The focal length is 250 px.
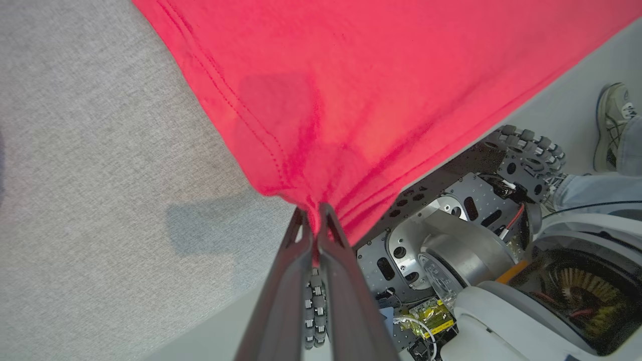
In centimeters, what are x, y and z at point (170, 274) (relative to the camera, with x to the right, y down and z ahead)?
(-12.3, 6.7, 19.7)

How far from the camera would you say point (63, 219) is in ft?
0.53

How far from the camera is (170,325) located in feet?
0.69

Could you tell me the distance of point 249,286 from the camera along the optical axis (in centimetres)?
22.3

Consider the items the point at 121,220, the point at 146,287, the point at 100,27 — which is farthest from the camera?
the point at 146,287

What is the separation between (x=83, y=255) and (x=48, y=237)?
0.02 meters

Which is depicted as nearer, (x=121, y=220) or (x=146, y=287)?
(x=121, y=220)

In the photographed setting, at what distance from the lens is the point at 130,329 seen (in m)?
0.20

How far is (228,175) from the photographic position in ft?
0.62

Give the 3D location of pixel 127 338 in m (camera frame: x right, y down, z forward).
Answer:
(-0.166, 0.126, 0.202)

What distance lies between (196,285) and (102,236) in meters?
0.08

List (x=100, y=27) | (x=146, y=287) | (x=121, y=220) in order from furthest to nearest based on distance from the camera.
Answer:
(x=146, y=287) → (x=121, y=220) → (x=100, y=27)

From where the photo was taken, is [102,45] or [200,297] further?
[200,297]

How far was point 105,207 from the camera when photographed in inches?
6.60

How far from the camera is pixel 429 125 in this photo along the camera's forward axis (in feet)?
0.59

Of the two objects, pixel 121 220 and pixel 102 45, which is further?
pixel 121 220

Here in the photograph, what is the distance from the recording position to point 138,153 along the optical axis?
0.17 meters

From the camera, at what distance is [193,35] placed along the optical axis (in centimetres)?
14.8

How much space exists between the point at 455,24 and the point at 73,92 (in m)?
0.26

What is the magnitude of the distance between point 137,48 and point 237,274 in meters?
0.18

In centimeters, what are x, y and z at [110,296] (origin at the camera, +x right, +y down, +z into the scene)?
(-16.7, 8.3, 18.7)

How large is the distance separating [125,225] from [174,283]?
2.42 inches

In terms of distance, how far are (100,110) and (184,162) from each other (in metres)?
0.06
